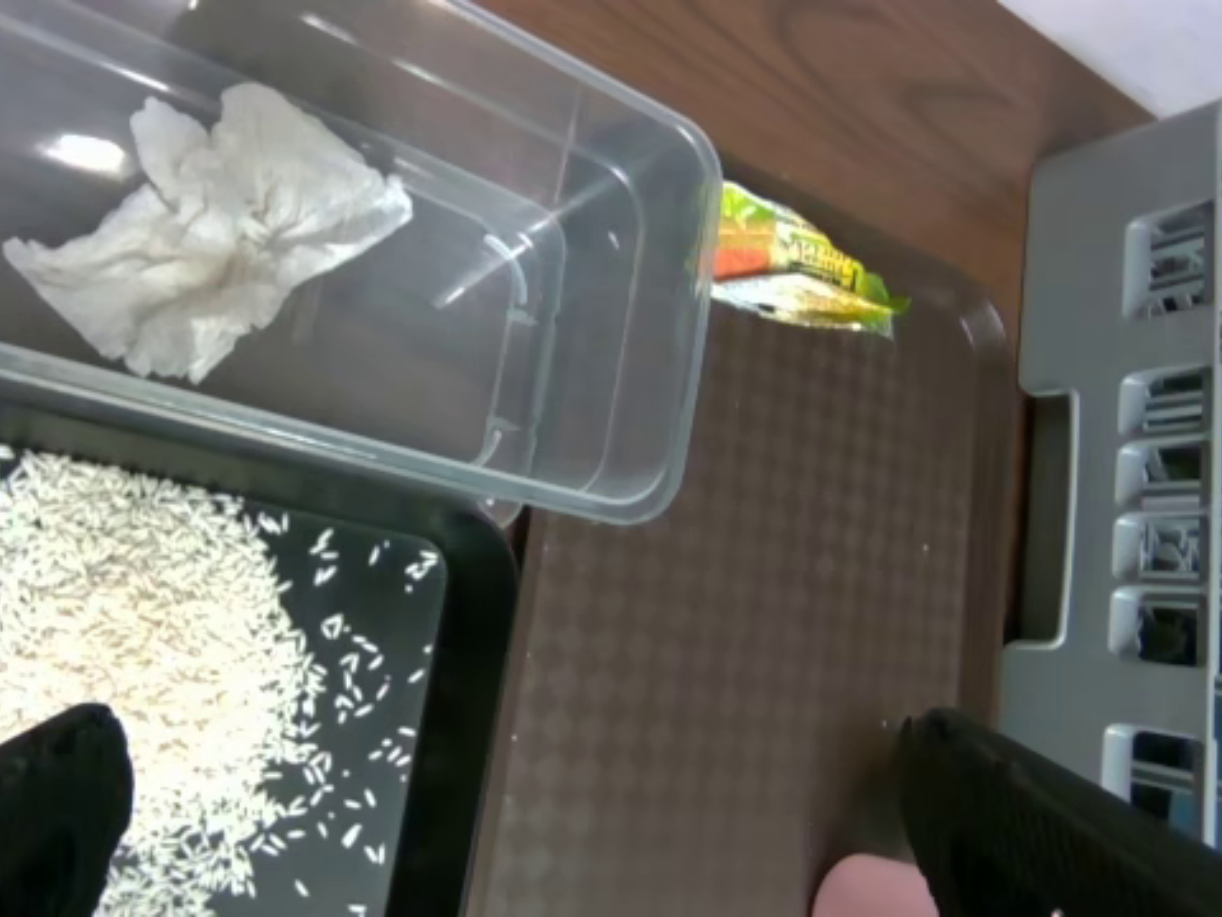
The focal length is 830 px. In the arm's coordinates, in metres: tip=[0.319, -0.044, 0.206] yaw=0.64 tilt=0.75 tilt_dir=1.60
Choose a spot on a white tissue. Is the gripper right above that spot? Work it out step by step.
White tissue: pixel (260, 205)
Where the gripper would land: (212, 628)
Offset right in the image: about 0.002 m
Offset up in the image: about 0.140 m
Image right, in the arm's axes = (cos(yaw), sin(yaw)) = (cos(0.64), sin(0.64)) = (0.802, 0.597)
Image up, in the arm's axes = (-sin(yaw), cos(yaw)) = (-0.597, 0.802)
Move = offset right * image right + offset up * image up = 0.002 * (0.802, 0.597) + 0.140 * (-0.597, 0.802) = (-0.082, 0.113) m
Target = tip + move = (0.319, -0.044) + (-0.082, 0.113) = (0.237, 0.069) m
Length of the move = sqrt((-0.082)^2 + 0.113^2) = 0.140 m
Lined up (within 0.02 m)? 0.140 >= 0.02, so no
